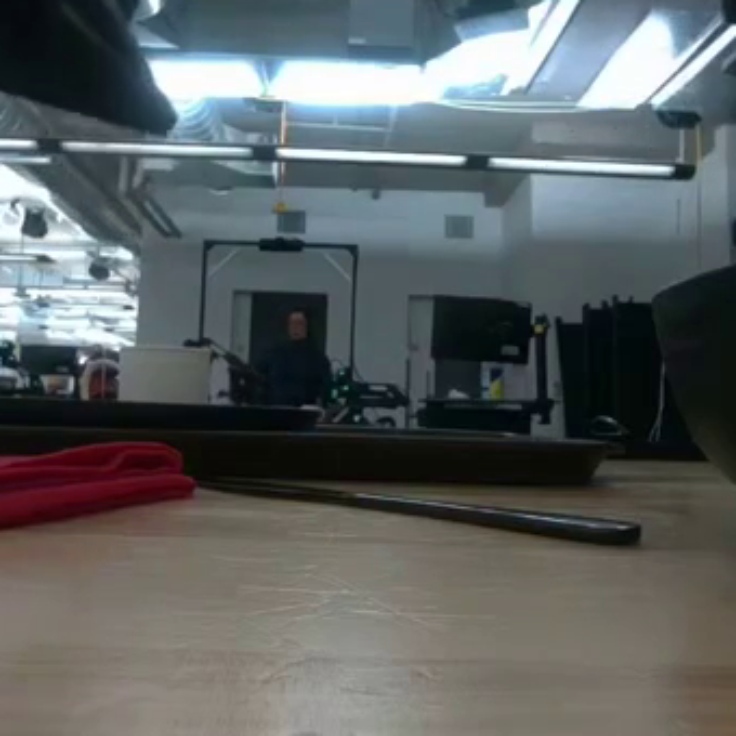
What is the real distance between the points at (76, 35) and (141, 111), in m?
0.035
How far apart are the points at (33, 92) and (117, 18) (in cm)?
11.6
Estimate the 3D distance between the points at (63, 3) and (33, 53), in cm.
2.3
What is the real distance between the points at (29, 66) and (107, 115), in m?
0.033
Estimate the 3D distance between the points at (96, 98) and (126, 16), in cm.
11.4
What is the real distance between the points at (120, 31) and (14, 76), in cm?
11.1
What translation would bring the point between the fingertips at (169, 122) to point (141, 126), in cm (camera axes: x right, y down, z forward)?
-1.0, 0.3, -0.5
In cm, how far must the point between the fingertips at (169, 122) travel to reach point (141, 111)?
1.2
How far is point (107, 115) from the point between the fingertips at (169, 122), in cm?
2.4
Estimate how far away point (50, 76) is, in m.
0.272
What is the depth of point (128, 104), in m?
0.278
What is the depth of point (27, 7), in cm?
26.6
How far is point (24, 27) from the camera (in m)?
0.270
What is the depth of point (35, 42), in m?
0.271
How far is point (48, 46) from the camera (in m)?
0.271
